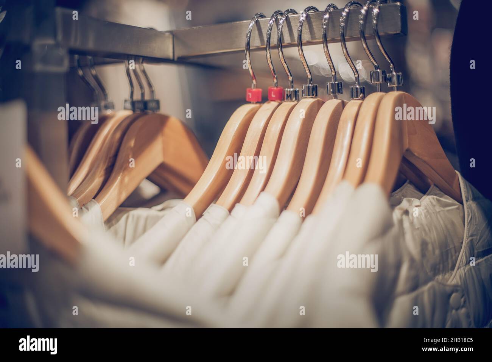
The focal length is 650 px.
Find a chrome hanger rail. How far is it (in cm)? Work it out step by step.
Location: (205, 35)
Opposite edges: (13, 41), (406, 26)
Apparent size = √((406 - 13)² + (41 - 26)²) = 393 px
Physical size ≈ 46.2 cm
Distance from the camera = focal length × physical size / apparent size = 650 × 46.2 / 393 = 76.4 cm
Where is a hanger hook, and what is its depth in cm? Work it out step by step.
Location: (334, 83)
Opposite edges: (326, 7), (335, 98)
Apparent size = √((335 - 326)² + (98 - 7)²) = 91 px
Physical size ≈ 10.6 cm
Distance from the camera = focal length × physical size / apparent size = 650 × 10.6 / 91 = 75.7 cm
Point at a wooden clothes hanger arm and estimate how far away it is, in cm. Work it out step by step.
Location: (51, 212)
Opposite edges: (25, 150), (73, 263)
Apparent size = √((73 - 25)² + (263 - 150)²) = 123 px
Physical size ≈ 10.6 cm
Distance from the camera = focal length × physical size / apparent size = 650 × 10.6 / 123 = 56.0 cm
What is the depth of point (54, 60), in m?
0.582
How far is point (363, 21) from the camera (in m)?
0.732
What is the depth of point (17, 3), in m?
0.578
